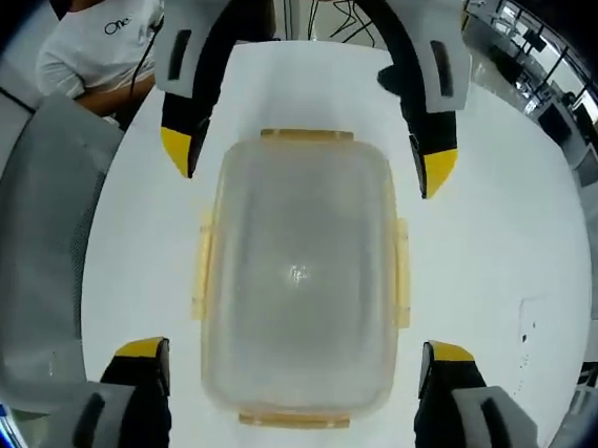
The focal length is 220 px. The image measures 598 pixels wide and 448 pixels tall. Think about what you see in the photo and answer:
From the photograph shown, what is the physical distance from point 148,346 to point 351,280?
0.15 m

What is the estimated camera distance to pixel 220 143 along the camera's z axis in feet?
0.74

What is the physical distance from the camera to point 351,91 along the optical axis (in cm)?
25.4

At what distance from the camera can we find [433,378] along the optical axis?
63 mm

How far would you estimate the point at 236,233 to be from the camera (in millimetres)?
190

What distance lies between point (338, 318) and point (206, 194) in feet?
0.55

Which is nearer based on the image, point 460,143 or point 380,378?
point 380,378

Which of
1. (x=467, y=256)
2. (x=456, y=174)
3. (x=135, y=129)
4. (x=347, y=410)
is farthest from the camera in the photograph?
(x=135, y=129)

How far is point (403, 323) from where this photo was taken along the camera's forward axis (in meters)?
0.17

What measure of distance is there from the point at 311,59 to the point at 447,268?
347 millimetres

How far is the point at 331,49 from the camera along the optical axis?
0.30 meters

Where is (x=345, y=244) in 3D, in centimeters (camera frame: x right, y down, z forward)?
(4.0, 1.8, 18.7)

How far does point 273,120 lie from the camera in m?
0.23

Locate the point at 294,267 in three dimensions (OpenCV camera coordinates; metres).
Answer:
(-0.003, 0.036, 0.181)

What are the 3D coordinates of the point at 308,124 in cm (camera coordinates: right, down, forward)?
(1.1, -11.3, 23.3)

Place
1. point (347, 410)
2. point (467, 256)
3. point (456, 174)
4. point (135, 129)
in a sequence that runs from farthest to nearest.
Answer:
point (135, 129) → point (456, 174) → point (467, 256) → point (347, 410)

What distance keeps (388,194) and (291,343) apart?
0.16 metres

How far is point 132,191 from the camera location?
0.687 feet

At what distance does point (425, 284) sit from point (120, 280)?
0.31 meters

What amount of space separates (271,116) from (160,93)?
22.2cm

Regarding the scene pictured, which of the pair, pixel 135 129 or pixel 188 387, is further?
pixel 135 129

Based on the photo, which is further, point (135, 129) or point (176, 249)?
point (135, 129)

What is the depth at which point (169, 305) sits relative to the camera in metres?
0.17
